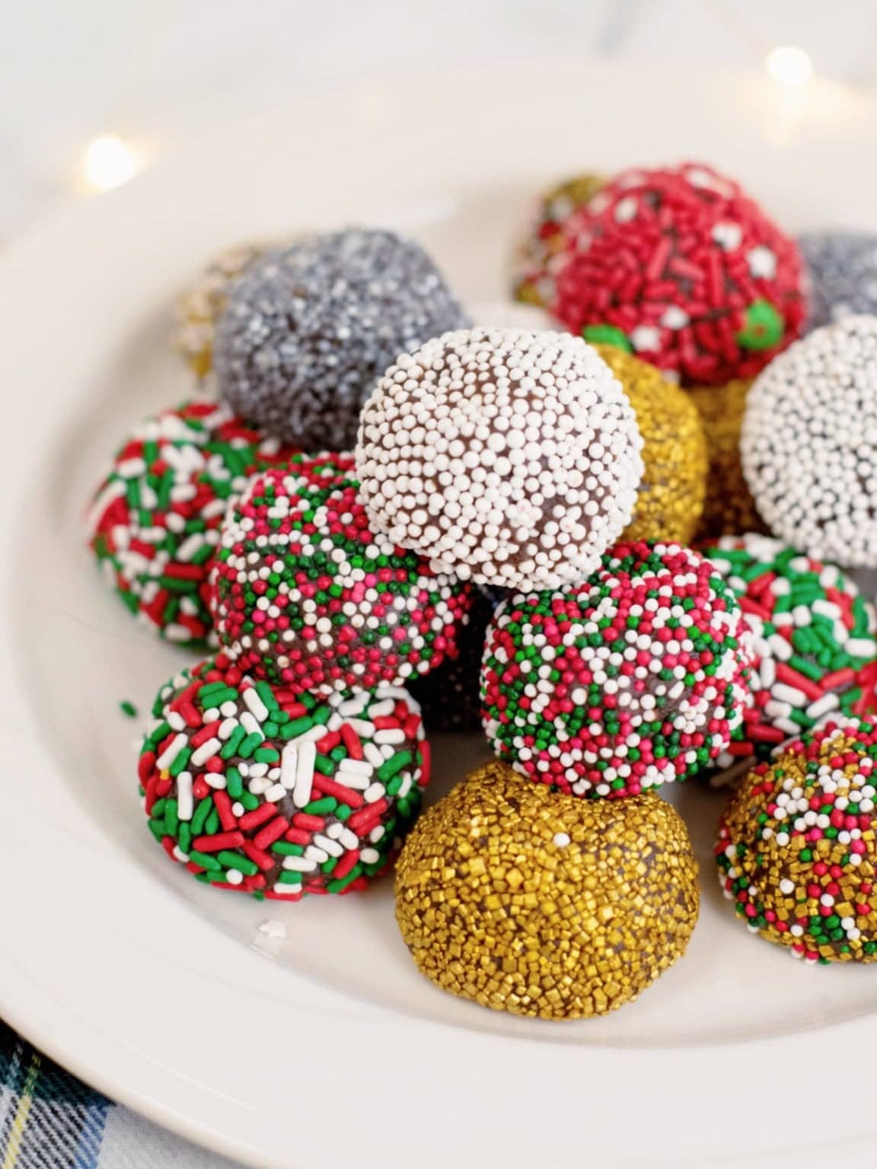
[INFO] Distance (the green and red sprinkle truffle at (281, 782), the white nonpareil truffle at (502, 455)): 4.3 centimeters
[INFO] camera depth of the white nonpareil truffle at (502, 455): 20.6 centimeters
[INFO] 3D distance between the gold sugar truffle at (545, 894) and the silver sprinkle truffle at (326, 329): 7.5 centimeters
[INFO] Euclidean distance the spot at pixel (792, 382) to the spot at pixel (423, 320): 4.5 centimeters
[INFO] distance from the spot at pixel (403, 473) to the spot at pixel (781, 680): 5.1 centimeters
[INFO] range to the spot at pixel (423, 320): 24.0 centimeters
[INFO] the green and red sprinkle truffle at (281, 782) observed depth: 21.3 centimeters
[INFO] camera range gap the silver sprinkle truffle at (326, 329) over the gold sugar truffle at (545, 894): 3.1 centimeters
